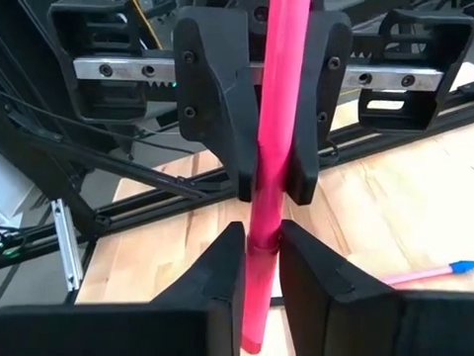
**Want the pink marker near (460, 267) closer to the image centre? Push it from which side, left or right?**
Right

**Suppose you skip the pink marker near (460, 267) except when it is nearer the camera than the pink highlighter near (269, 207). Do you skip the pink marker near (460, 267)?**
Yes

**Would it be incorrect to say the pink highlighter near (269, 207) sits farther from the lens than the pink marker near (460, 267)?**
Yes

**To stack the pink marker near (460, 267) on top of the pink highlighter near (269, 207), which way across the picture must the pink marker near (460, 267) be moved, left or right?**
Left

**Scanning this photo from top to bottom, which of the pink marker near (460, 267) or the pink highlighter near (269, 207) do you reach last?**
The pink marker

